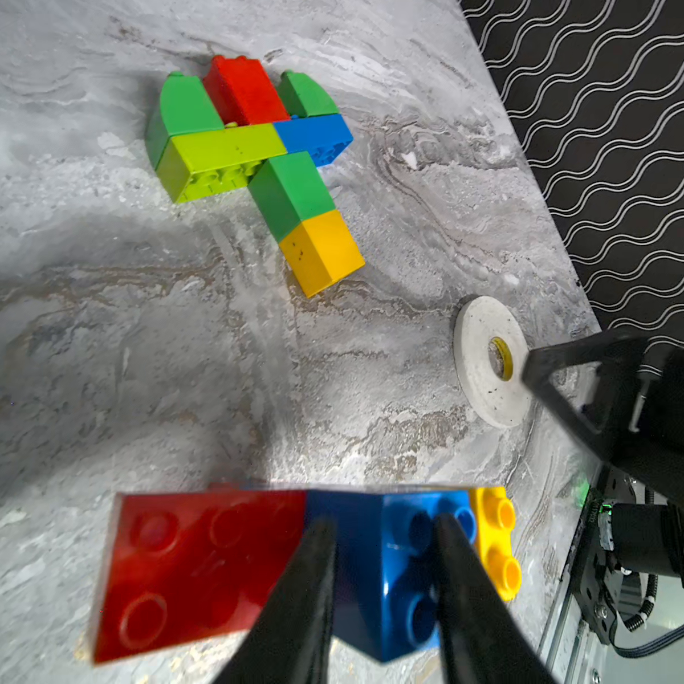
I can touch the red brick @ (196,568) with my fingertips by moving 4.7 cm left, 0.7 cm down and 0.2 cm back.
The along-axis distance from the fingertips to the white disc works out to 25.4 cm.
To aim directly at the flat multicoloured lego assembly, the end effector must shift, in its own camera frame, up.
To line the gripper up with the yellow brick @ (495,538), it needs to move 3.5 cm right.
The sideways correction needed to align the end effector with the flat multicoloured lego assembly is 7.4 cm left.
